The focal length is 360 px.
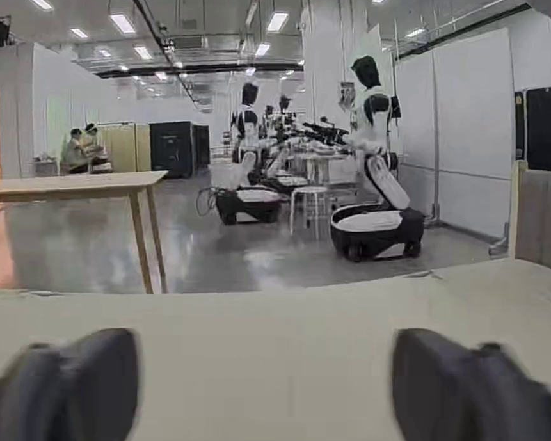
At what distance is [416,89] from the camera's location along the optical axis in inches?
137.90

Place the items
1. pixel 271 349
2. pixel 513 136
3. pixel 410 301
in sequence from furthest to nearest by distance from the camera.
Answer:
1. pixel 513 136
2. pixel 410 301
3. pixel 271 349

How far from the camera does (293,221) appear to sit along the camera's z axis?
12.983 feet

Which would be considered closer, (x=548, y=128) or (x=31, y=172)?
(x=548, y=128)

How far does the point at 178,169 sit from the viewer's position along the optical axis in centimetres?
795.0

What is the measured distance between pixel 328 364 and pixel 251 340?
0.21 metres

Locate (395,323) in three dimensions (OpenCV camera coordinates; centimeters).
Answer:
(31.2, 27.4, 90.1)

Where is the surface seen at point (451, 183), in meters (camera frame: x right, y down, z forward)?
(1.670, -0.315, 3.187)

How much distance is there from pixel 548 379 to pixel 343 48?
600.3cm

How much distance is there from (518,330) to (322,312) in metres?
0.53

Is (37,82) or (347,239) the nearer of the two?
(347,239)

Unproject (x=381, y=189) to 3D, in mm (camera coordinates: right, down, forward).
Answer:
(805, -222, 2691)

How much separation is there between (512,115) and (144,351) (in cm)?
285.1

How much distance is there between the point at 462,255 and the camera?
257.2 cm

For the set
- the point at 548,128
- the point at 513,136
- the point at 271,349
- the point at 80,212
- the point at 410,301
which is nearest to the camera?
the point at 271,349

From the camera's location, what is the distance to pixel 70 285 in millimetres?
2349

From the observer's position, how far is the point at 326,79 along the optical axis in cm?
571.0

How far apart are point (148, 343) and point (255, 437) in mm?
407

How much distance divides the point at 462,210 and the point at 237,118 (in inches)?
96.69

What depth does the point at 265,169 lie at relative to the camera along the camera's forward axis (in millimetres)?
5223

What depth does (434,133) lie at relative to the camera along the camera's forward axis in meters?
3.33

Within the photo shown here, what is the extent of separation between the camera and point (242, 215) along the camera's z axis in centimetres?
395.7

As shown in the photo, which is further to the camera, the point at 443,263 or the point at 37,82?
the point at 37,82
